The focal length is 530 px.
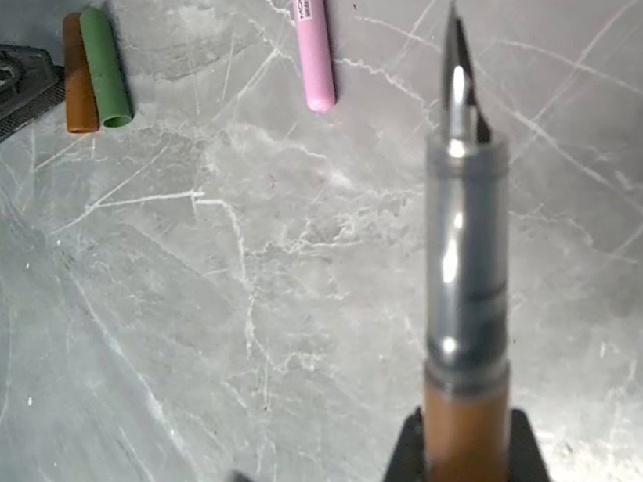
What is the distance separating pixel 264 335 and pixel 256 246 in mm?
33

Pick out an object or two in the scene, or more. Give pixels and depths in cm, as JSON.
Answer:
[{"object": "uncapped brown pen", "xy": [465, 418], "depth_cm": 6.8}]

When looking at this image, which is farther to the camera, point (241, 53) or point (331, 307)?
point (241, 53)

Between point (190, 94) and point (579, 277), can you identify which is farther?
point (190, 94)

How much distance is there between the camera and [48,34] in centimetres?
34.2

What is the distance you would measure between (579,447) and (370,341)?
77 mm

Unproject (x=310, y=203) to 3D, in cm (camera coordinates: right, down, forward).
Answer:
(-0.2, -1.5, 21.0)

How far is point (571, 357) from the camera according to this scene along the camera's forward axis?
0.14 metres

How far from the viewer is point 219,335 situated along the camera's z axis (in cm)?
25.5

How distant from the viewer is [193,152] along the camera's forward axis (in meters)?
0.26

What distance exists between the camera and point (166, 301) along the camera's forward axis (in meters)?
0.28

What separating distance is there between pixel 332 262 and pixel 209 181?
77 millimetres

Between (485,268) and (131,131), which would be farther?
(131,131)

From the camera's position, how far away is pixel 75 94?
296mm

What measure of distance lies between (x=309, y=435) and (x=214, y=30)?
0.16m

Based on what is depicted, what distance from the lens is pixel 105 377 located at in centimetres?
32.3

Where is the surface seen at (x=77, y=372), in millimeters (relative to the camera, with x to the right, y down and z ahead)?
(-123, 61, 343)

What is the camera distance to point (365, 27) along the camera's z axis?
0.599 feet
